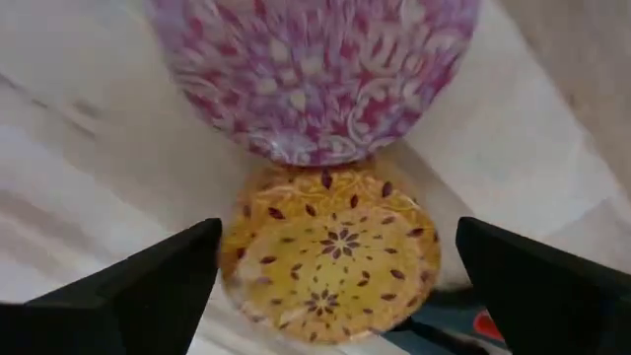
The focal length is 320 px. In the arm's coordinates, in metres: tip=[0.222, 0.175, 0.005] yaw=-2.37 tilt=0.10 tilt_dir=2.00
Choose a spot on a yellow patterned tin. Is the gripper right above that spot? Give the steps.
Yellow patterned tin: at (330, 257)
Going straight down, the gripper lands at: (344, 232)
Gap right in the picture ≈ -0.005 m
Gap up in the picture ≈ 0.008 m, ignoring height (the point only appears below the landing spot because of the viewpoint)
Picture right, in the arm's axes = (cos(yaw), sin(yaw)) = (cos(-2.37), sin(-2.37)) = (-0.717, -0.697)
Picture up, in the arm's axes = (-sin(yaw), cos(yaw)) = (0.697, -0.717)
Move = gap right · picture right + gap up · picture up = -0.005 · (-0.717, -0.697) + 0.008 · (0.697, -0.717) = (0.009, -0.002) m
Goal = tip + move = (0.222, 0.175) + (0.009, -0.002) = (0.231, 0.173) m
Distance to move = √(0.009² + (-0.002)²) = 0.009 m
Lined up (within 0.02 m)? 0.009 < 0.02, so yes
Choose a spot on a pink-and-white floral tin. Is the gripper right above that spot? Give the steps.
Pink-and-white floral tin: at (315, 73)
Going straight down, the gripper lands at: (344, 232)
Gap right in the picture ≈ -0.009 m
Gap up in the picture ≈ 0.056 m
Picture right, in the arm's axes = (cos(yaw), sin(yaw)) = (cos(-2.37), sin(-2.37)) = (-0.717, -0.697)
Picture up, in the arm's axes = (-sin(yaw), cos(yaw)) = (0.697, -0.717)
Move = gap right · picture right + gap up · picture up = -0.009 · (-0.717, -0.697) + 0.056 · (0.697, -0.717) = (0.045, -0.034) m
Goal = tip + move = (0.222, 0.175) + (0.045, -0.034) = (0.267, 0.141) m
Distance to move = √(0.045² + (-0.034)²) = 0.056 m
Lined up (within 0.02 m)? 0.056 ≥ 0.02, so no
